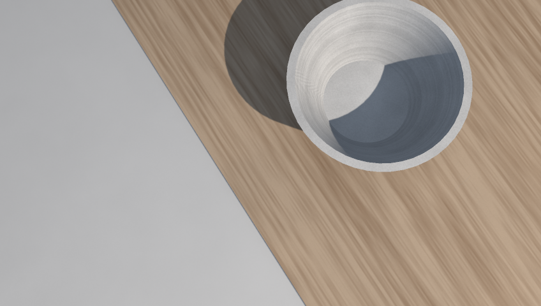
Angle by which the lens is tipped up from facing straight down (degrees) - 11 degrees
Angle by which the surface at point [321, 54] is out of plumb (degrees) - 26 degrees
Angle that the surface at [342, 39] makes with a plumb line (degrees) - 26 degrees
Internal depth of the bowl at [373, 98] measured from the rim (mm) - 41 mm
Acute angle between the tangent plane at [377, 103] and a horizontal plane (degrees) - 0 degrees
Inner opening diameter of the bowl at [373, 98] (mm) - 94 mm
